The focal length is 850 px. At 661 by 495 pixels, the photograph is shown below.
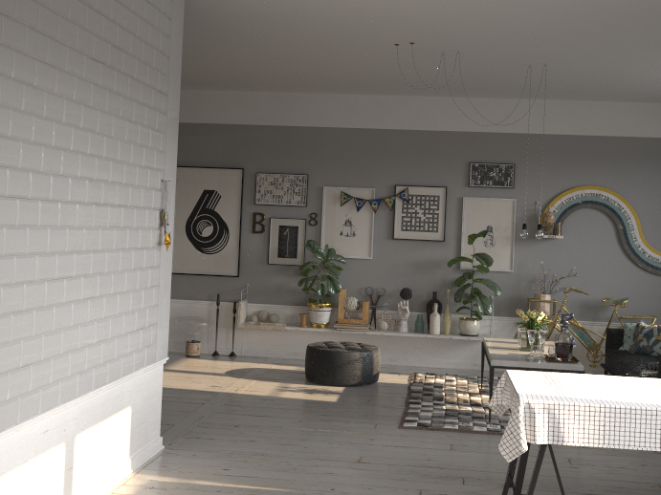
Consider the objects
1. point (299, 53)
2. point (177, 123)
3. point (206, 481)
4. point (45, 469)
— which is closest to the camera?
point (45, 469)

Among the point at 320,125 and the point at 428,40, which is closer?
the point at 428,40

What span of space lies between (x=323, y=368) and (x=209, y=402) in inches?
52.3

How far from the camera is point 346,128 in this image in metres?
9.47

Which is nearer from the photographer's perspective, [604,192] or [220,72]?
[220,72]

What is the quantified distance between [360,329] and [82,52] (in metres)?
5.61

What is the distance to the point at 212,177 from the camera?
966cm

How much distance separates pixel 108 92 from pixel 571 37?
3.58 metres

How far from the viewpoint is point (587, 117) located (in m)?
9.11

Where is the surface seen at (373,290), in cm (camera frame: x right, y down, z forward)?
(48, 47, 946)

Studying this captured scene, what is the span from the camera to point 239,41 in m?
6.97

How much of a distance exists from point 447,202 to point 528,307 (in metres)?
1.45

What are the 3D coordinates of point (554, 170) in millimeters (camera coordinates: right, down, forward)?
(2454, -844, 9171)

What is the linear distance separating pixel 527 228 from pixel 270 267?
2901 mm

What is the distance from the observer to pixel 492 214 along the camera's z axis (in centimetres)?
925

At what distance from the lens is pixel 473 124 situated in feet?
30.5

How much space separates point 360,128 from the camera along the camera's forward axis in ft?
31.0

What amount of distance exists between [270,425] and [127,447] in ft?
4.96

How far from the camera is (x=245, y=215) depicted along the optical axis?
31.6 ft

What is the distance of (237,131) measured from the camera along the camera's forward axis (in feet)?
31.6

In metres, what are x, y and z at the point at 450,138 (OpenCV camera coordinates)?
(1.33, -1.22, 9.32)

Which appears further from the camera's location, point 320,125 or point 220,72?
point 320,125

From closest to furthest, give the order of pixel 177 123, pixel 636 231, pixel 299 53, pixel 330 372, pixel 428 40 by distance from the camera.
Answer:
pixel 177 123 < pixel 428 40 < pixel 299 53 < pixel 330 372 < pixel 636 231
